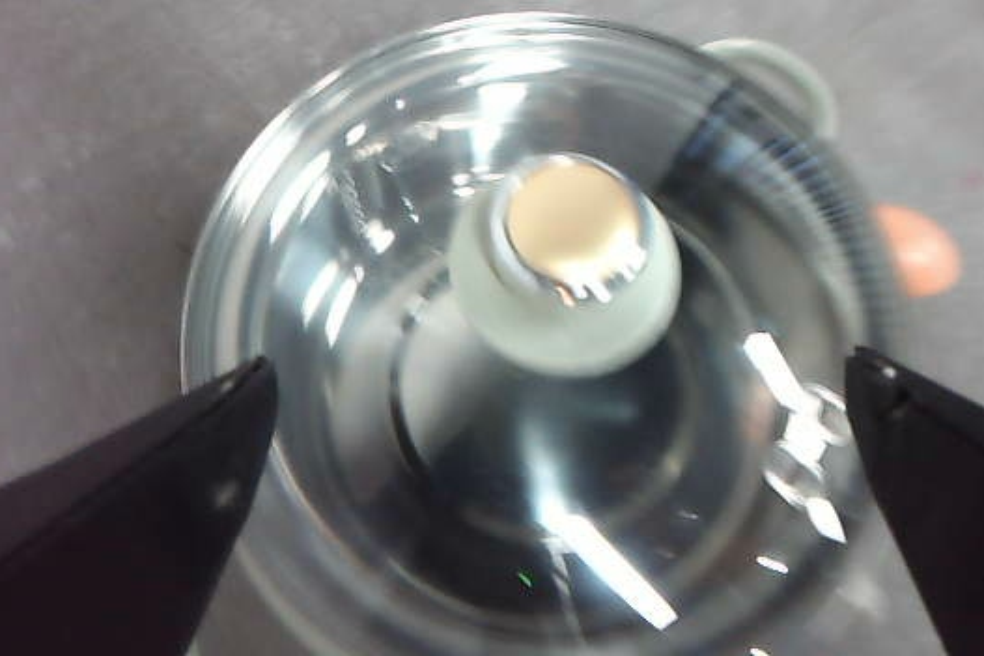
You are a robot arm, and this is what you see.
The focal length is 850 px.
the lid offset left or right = Left 1 millimeter
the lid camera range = 234 millimeters
